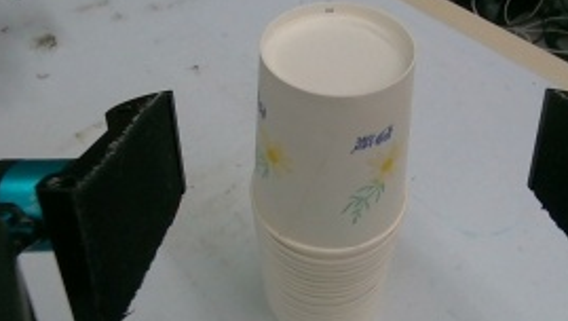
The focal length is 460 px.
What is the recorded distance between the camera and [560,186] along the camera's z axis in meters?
0.095

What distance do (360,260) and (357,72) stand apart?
9.0 centimetres

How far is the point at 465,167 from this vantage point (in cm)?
35.2

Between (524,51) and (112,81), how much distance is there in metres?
0.416

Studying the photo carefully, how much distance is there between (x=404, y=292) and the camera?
29.1 centimetres

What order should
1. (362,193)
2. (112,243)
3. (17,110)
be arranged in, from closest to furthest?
(112,243) < (362,193) < (17,110)

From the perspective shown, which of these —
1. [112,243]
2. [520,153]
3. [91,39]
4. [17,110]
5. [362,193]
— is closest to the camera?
[112,243]

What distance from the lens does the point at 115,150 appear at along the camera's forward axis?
0.081 meters

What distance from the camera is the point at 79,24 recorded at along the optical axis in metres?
0.485

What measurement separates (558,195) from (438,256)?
221mm

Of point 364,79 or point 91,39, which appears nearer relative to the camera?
point 364,79

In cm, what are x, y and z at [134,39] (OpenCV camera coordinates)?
(-14.9, -12.2, 46.9)

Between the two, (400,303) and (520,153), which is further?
(520,153)

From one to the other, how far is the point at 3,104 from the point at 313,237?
0.345 metres

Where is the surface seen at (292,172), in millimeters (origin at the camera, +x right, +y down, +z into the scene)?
(3, 4, 166)

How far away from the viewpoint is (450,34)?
465 mm

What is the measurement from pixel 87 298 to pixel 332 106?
0.087m

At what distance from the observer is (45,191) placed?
0.231 feet

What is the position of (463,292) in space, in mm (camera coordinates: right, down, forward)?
(116, 85, 289)

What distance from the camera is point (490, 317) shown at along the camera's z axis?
27.8 centimetres

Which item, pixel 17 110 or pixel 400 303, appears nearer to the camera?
pixel 400 303

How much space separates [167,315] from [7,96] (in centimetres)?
26.3

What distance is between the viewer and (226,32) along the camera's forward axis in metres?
0.474
